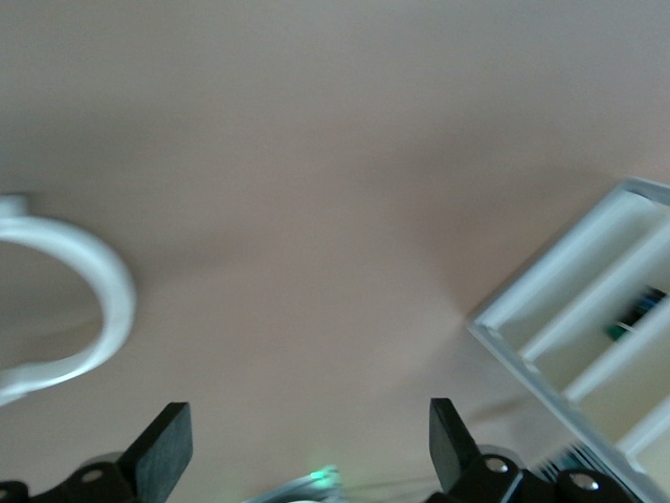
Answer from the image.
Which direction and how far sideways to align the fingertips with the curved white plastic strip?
left by 22.4 centimetres
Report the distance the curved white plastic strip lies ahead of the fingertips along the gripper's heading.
about 17.9 centimetres
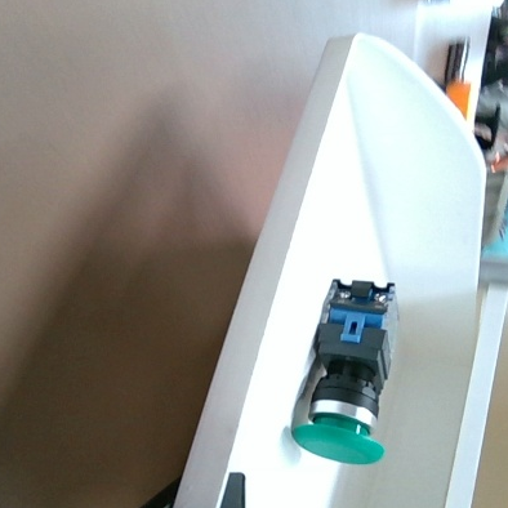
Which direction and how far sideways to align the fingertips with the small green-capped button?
right by 5.1 centimetres
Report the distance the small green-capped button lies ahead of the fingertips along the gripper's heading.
about 3.6 centimetres
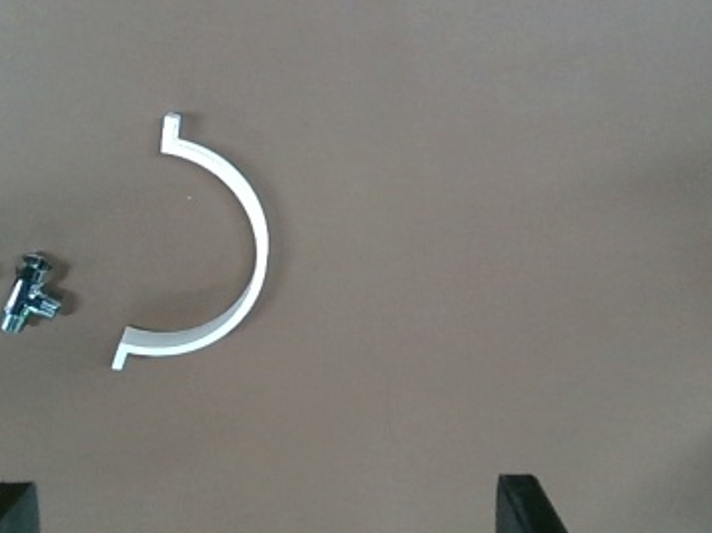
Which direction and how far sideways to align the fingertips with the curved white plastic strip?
left by 12.6 centimetres
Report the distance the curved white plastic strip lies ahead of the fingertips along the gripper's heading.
about 41.2 centimetres
